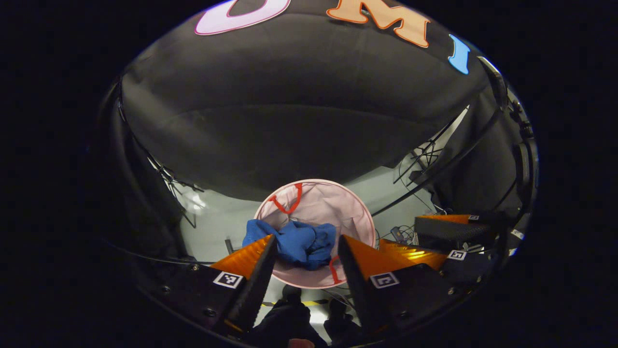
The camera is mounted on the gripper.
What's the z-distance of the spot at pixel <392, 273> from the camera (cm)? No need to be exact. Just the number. 7
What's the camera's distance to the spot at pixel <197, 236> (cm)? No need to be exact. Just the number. 86
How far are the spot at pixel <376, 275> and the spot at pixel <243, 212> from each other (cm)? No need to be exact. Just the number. 104
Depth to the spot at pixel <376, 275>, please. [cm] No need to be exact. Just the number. 8
